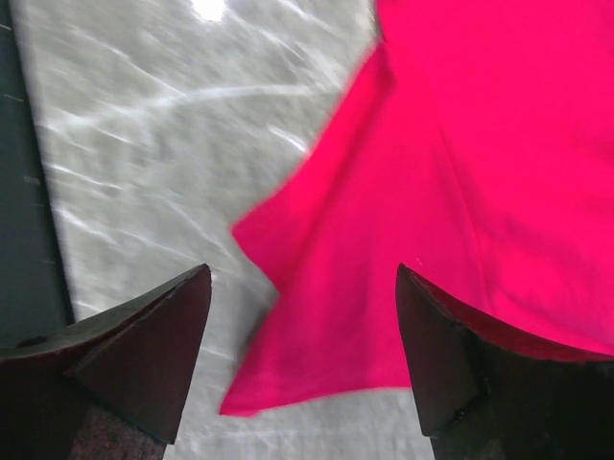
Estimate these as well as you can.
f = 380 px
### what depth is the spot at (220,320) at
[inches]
About 8.2 inches.

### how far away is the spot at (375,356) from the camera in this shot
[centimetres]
Estimated at 21.1 centimetres.

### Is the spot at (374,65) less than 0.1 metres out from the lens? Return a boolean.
false

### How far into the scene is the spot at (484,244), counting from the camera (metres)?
Roughly 0.183 metres from the viewpoint.

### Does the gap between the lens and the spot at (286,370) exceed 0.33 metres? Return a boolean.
false

